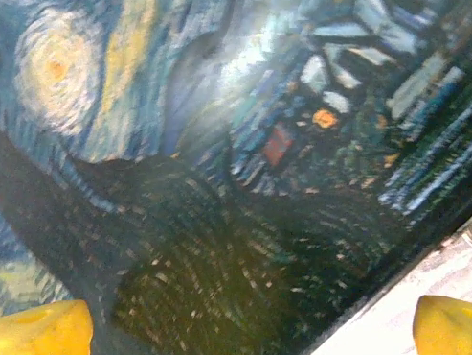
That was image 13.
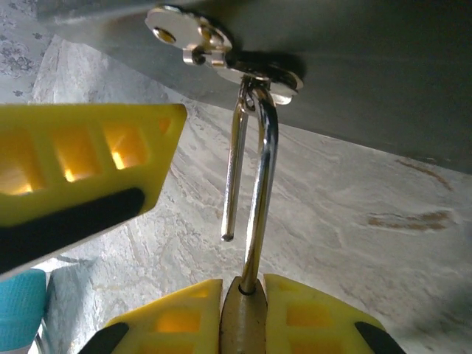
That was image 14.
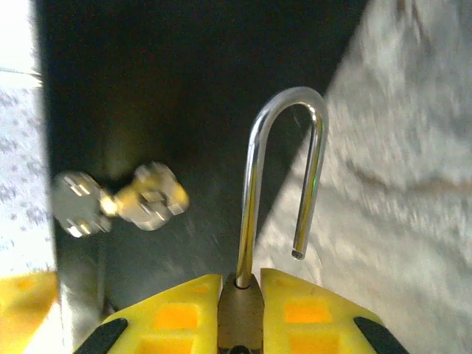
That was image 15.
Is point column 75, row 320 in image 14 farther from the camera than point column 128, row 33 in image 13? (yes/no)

yes

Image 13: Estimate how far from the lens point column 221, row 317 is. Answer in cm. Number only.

8.7

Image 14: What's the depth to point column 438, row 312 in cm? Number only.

8.2

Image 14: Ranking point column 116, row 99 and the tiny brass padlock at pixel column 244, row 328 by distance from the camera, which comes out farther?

point column 116, row 99

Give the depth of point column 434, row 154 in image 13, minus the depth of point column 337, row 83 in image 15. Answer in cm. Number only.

-3.2

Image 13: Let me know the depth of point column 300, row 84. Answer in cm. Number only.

7.3

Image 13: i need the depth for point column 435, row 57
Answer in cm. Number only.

6.4

